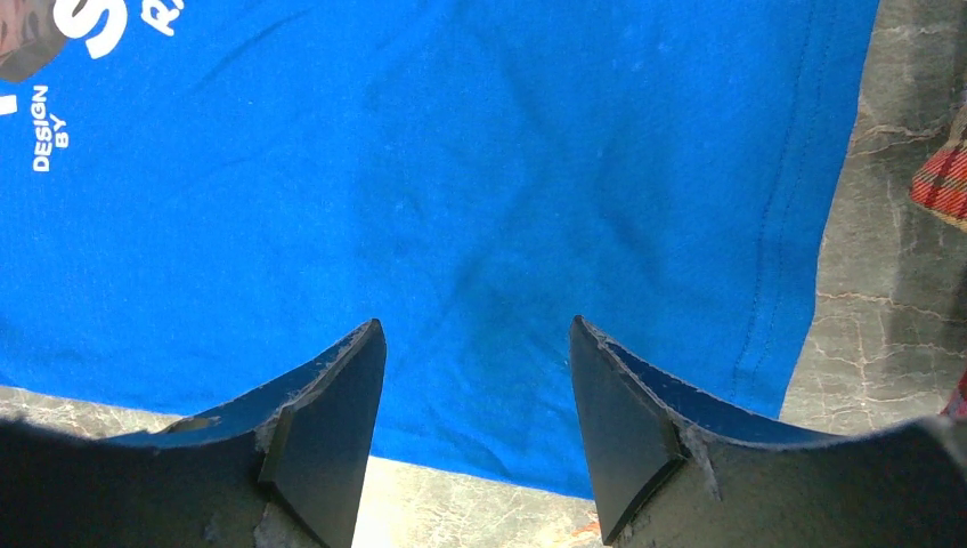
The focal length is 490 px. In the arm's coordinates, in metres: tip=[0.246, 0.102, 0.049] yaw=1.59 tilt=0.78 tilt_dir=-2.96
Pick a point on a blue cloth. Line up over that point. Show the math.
Blue cloth: pixel (468, 170)
Where the gripper would land: (493, 306)
Error right in the picture ≈ -0.009 m
Error up in the picture ≈ 0.051 m
Picture right, in the arm's axes = (cos(yaw), sin(yaw)) = (cos(1.59), sin(1.59)) = (-0.019, 1.000)
Picture up, in the arm's axes = (-sin(yaw), cos(yaw)) = (-1.000, -0.019)
Move = error right · picture right + error up · picture up = -0.009 · (-0.019, 1.000) + 0.051 · (-1.000, -0.019) = (-0.051, -0.010) m
Goal = tip + move = (0.246, 0.102) + (-0.051, -0.010) = (0.195, 0.092) m
Length of the move = √((-0.051)² + (-0.010)²) = 0.052 m
Lined up before moving (within 0.02 m)? 0.052 ≥ 0.02, so no
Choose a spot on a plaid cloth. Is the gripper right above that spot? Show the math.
Plaid cloth: pixel (937, 193)
Where the gripper would land: (493, 306)
Error right in the picture ≈ 0.131 m
Error up in the picture ≈ 0.040 m
Picture right, in the arm's axes = (cos(yaw), sin(yaw)) = (cos(1.59), sin(1.59)) = (-0.019, 1.000)
Picture up, in the arm's axes = (-sin(yaw), cos(yaw)) = (-1.000, -0.019)
Move = error right · picture right + error up · picture up = 0.131 · (-0.019, 1.000) + 0.040 · (-1.000, -0.019) = (-0.042, 0.130) m
Goal = tip + move = (0.246, 0.102) + (-0.042, 0.130) = (0.204, 0.232) m
Length of the move = √((-0.042)² + 0.130²) = 0.137 m
Lined up (within 0.02 m)? 0.137 ≥ 0.02, so no
